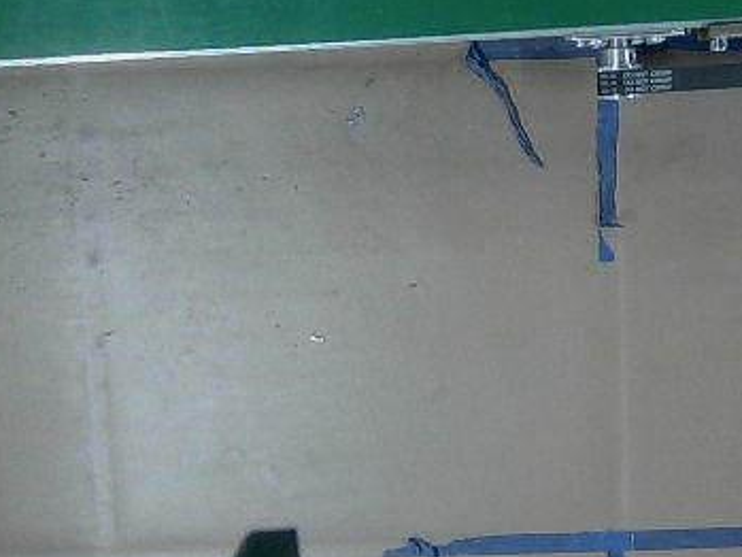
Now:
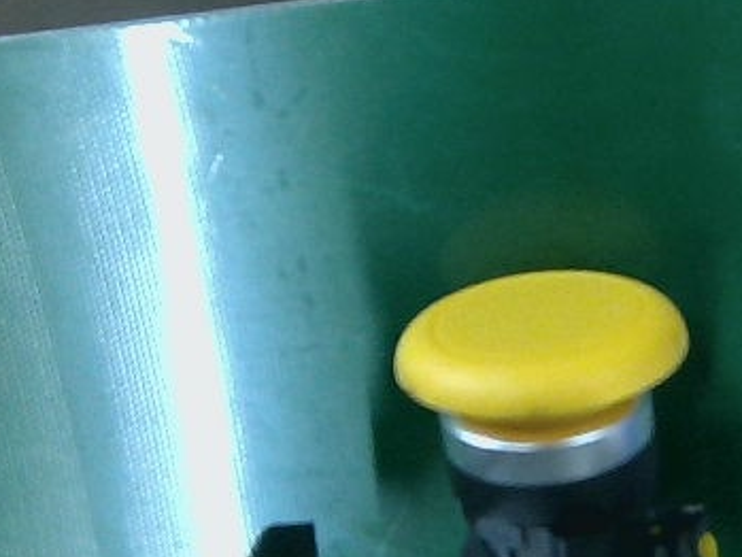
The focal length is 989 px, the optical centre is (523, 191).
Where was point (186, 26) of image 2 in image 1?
out of view
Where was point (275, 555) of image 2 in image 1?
on the gripper
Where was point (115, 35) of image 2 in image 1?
out of view
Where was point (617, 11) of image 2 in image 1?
out of view
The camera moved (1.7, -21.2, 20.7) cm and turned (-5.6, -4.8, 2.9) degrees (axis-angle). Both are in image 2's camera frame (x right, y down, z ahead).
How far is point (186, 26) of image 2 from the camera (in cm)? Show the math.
In image 1: out of view, so can't triangulate
Estimated depth: about 14.9 cm
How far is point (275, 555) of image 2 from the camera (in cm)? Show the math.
In image 1: it moves with the camera, so can't triangulate
Estimated depth: about 13.4 cm
